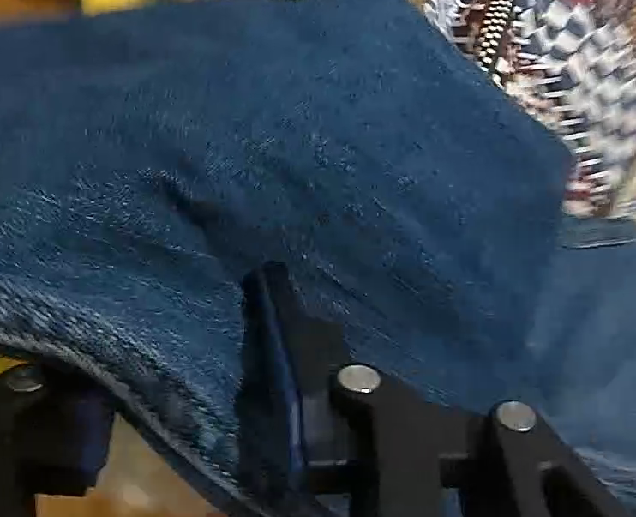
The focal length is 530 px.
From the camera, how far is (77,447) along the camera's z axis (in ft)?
0.224

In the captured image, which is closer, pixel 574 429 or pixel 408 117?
pixel 408 117

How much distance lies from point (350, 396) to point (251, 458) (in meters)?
0.023

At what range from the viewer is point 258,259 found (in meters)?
0.113

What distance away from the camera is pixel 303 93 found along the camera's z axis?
0.396 ft

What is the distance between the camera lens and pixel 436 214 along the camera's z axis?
13.5cm

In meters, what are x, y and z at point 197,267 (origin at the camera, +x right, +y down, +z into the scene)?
(-0.024, 0.002, 0.106)

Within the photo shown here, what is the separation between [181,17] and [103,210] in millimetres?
71

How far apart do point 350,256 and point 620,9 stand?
479mm

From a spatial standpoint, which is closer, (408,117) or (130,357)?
(130,357)

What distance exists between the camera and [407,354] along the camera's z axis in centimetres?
13.3

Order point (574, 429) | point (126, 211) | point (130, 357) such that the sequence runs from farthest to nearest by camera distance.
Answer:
point (574, 429) > point (126, 211) > point (130, 357)

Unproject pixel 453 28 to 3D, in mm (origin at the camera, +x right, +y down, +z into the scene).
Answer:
(70, -105, 232)

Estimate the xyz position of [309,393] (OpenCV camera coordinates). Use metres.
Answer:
(-0.001, 0.020, 0.078)

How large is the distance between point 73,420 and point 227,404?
2.7 centimetres

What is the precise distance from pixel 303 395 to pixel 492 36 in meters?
0.225

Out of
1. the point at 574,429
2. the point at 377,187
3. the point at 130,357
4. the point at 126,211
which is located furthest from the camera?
the point at 574,429

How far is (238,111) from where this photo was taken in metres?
0.113

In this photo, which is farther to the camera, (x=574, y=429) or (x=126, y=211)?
(x=574, y=429)

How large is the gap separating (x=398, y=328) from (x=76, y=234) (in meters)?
0.079

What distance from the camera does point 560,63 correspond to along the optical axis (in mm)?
274

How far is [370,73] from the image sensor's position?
0.435 feet

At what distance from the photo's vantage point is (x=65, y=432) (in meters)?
0.070
